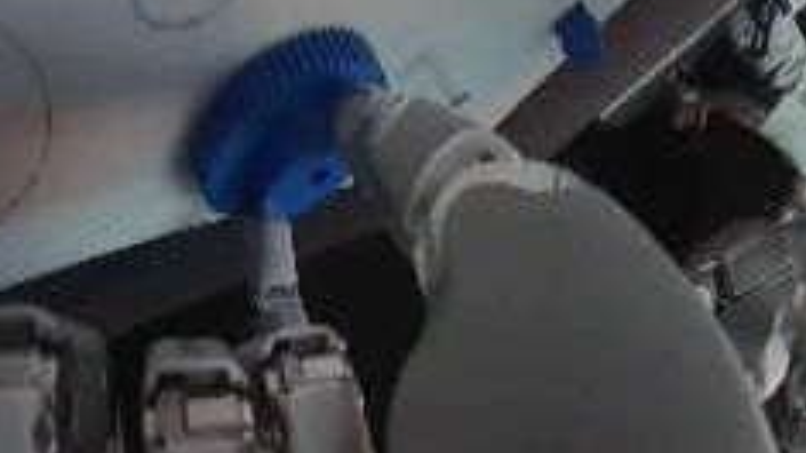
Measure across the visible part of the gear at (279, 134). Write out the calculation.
Real size ≈ 5.7 cm
Opposite edges: (201, 191), (380, 63)
Size in pixels = √((380 - 201)² + (191 - 63)²) = 220 px
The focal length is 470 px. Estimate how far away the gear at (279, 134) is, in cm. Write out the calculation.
Distance = focal length · real size / size in pixels = 470 · 5.7 / 220 = 12.2 cm
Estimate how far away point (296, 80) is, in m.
0.111
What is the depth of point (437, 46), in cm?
16.0
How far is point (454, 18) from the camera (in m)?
0.149
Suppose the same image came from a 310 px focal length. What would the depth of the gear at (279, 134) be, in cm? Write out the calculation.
Distance = focal length · real size / size in pixels = 310 · 5.7 / 220 = 8.0 cm
